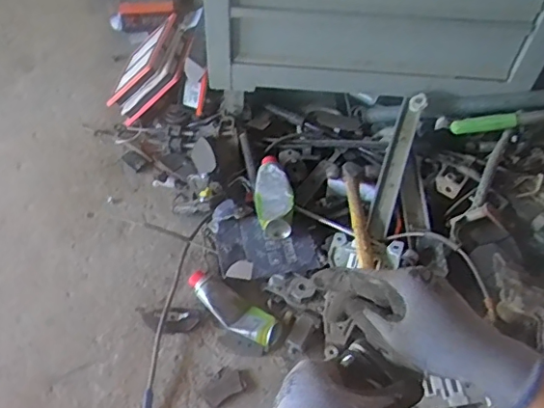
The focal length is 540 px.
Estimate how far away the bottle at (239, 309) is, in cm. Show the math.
Opposite edges: (187, 279), (277, 340)
Physical size ≈ 21.0 cm
Size in pixels = √((277 − 187)² + (340 − 279)²) = 109 px
Distance = focal length × physical size ÷ size in pixels = 540 × 21.0 ÷ 109 = 104.0 cm
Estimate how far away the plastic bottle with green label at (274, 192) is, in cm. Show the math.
Opposite edges: (273, 156), (273, 238)
Physical size ≈ 17.3 cm
Size in pixels = 238 − 156 = 82 px
Distance = focal length × physical size ÷ size in pixels = 540 × 17.3 ÷ 82 = 113.9 cm
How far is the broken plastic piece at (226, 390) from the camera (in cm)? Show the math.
Opposite edges: (202, 397), (241, 372)
Physical size ≈ 8.6 cm
Size in pixels = √((241 − 202)² + (397 − 372)²) = 46 px
Distance = focal length × physical size ÷ size in pixels = 540 × 8.6 ÷ 46 = 101.0 cm
